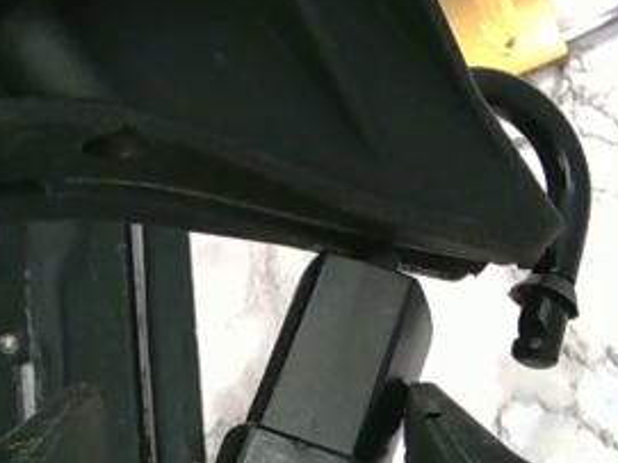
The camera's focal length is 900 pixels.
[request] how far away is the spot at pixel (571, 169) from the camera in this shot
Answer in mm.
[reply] 168
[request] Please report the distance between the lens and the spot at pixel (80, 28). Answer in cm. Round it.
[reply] 12
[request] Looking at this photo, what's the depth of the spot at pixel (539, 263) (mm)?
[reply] 162
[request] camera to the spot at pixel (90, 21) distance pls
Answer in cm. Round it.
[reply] 12
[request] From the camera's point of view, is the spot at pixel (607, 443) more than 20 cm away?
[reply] yes
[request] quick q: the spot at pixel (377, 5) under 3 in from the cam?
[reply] no
